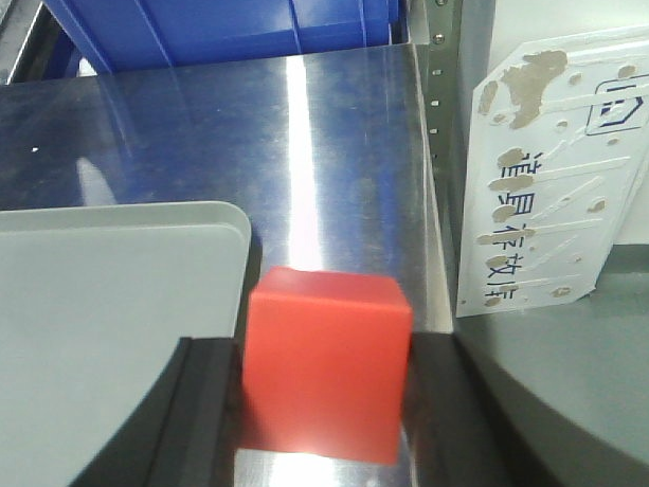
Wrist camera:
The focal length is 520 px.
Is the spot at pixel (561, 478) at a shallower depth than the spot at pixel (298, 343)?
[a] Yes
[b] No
a
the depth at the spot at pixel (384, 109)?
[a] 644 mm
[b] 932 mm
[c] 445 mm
c
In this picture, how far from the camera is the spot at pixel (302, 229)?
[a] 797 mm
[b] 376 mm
b
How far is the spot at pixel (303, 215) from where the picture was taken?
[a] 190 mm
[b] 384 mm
b
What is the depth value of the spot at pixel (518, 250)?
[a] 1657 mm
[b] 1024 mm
b
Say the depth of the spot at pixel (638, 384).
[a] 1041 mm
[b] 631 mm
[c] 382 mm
a
